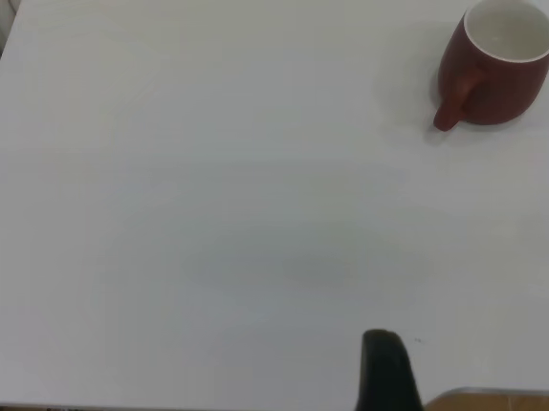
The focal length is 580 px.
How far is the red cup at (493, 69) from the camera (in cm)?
51.6
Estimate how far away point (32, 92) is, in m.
0.594
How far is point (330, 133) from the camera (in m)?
0.567
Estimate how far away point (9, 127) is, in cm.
57.5
